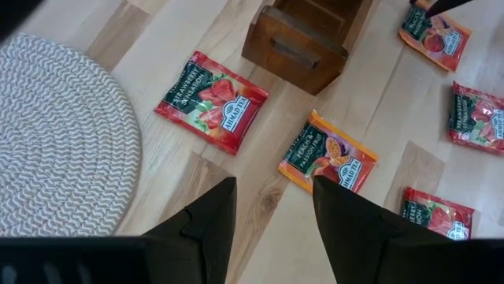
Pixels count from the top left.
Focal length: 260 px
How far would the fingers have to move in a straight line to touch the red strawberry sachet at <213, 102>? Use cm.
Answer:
12.6 centimetres.
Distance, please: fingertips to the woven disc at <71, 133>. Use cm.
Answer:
16.8 centimetres.
